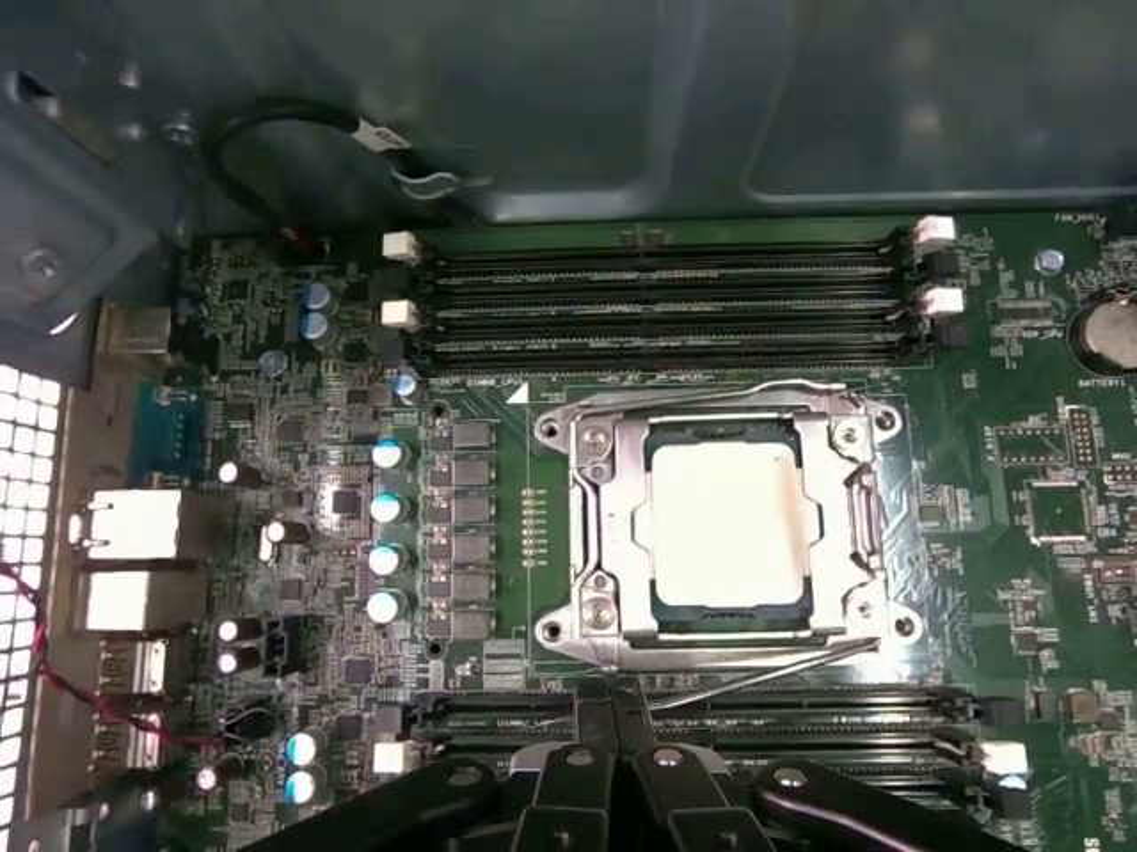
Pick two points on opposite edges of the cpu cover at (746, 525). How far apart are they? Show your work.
Actual span ≈ 8.3 cm
Edge pixels: (571, 538), (879, 516)
Span in the image = √((879 - 571)² + (538 - 516)²) = 309 px
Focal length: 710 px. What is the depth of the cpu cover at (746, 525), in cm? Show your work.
Distance from the camera = focal length · actual span / span in the image = 710 · 8.3 / 309 = 19.1 cm
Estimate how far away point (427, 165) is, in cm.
18.8
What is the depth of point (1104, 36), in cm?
14.1
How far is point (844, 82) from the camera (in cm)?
15.3
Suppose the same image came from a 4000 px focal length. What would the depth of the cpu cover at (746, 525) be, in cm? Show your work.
Distance from the camera = focal length · actual span / span in the image = 4000 · 8.3 / 309 = 107.4 cm
